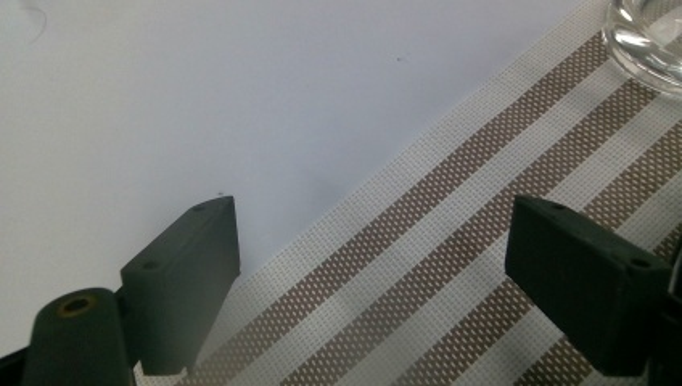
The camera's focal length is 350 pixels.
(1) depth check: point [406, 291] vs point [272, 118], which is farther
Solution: point [272, 118]
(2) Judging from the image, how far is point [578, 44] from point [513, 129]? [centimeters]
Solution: 5.1 cm
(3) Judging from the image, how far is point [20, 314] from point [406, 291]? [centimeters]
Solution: 15.7 cm
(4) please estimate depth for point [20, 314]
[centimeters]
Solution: 14.3 cm
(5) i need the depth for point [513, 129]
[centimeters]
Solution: 13.8 cm
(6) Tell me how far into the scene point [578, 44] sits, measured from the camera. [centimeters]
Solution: 14.7 cm
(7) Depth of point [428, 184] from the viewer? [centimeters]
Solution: 13.5 cm
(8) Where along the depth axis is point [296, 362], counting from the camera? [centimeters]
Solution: 12.0 cm
